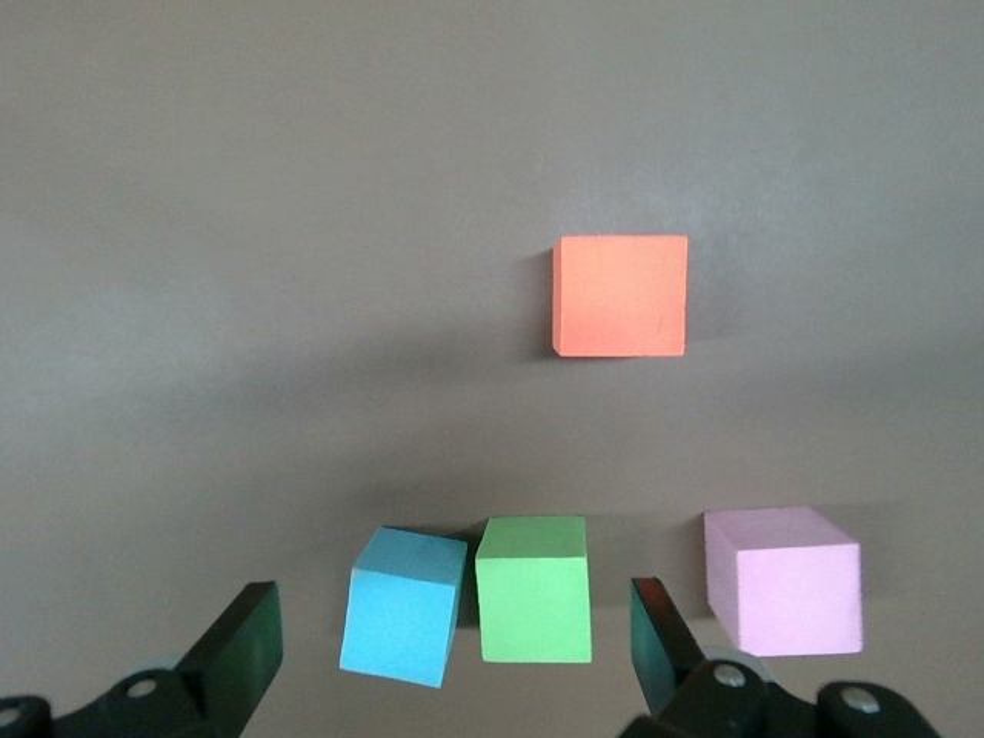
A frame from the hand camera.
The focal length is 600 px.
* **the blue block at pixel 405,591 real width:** 5.9 cm
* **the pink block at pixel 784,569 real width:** 8.1 cm
